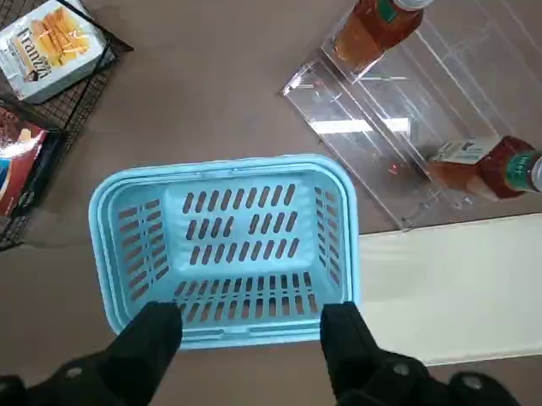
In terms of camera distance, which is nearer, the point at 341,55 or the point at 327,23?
the point at 341,55

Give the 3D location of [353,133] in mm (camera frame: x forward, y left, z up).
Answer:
(551, -137, 115)

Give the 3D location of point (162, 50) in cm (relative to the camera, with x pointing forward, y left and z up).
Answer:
(53.6, 17.7, 24.8)

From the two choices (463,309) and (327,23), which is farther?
(463,309)

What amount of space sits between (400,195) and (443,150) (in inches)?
4.20

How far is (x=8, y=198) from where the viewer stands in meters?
0.51

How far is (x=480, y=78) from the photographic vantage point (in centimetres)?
53.4

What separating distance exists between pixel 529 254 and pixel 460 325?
17.4 cm

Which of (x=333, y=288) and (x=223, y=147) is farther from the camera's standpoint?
(x=223, y=147)

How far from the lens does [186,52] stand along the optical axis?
0.54 m

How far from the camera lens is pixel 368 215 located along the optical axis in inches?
22.52

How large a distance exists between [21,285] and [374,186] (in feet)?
2.17

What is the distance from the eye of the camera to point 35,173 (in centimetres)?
51.9

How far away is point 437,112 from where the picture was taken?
54.3cm

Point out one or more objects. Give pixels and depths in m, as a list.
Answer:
- Franzi pack (53, 36): 0.487 m
- light blue shopping basket (223, 173): 0.397 m

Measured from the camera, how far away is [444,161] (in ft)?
1.43

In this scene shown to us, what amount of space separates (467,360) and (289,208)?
0.44 m

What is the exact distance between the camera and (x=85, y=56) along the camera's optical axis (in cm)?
48.9
